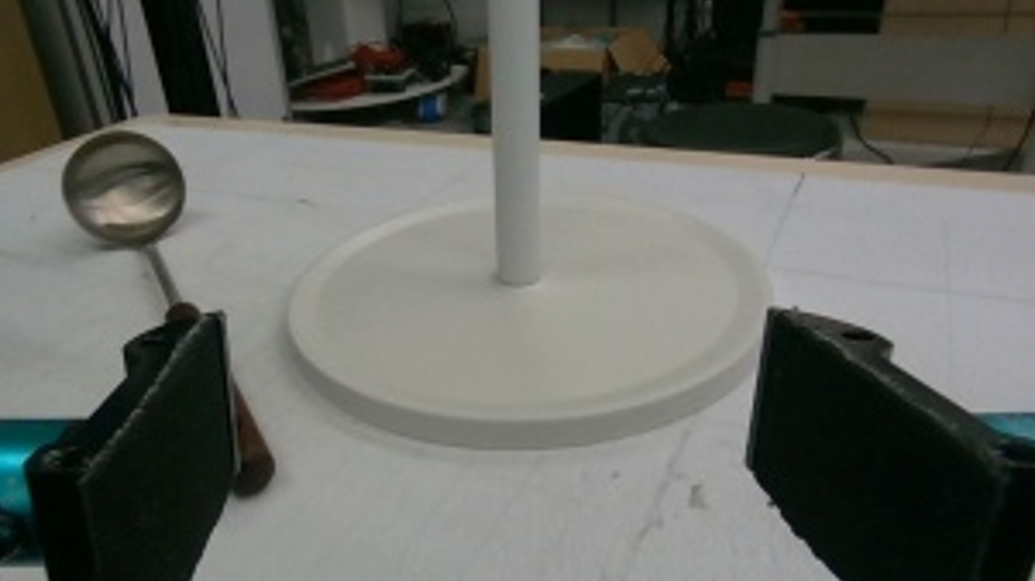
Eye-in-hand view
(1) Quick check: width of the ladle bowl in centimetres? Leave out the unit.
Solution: 6.7
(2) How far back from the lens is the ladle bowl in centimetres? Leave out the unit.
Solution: 44.3
